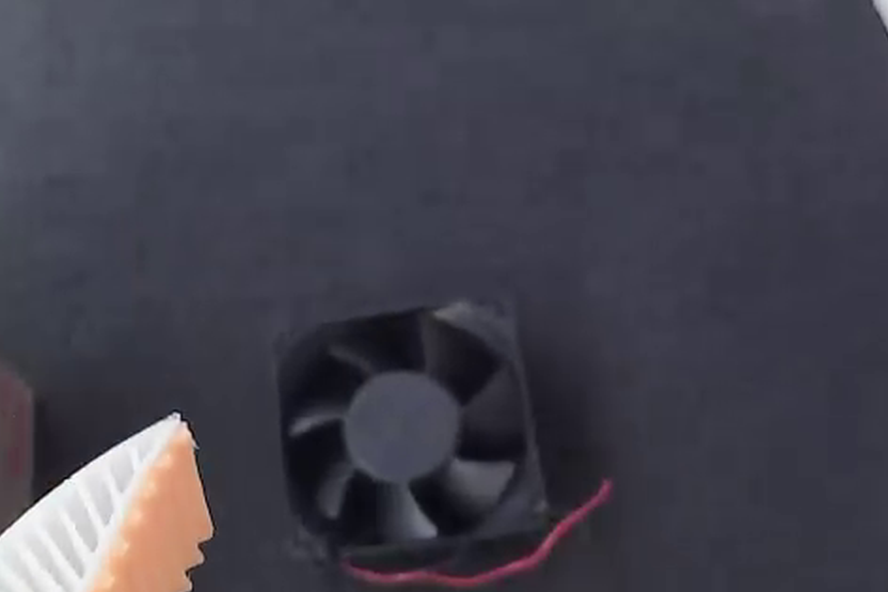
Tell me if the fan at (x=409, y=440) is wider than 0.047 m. yes
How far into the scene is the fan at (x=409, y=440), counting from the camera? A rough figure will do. ~0.36 m
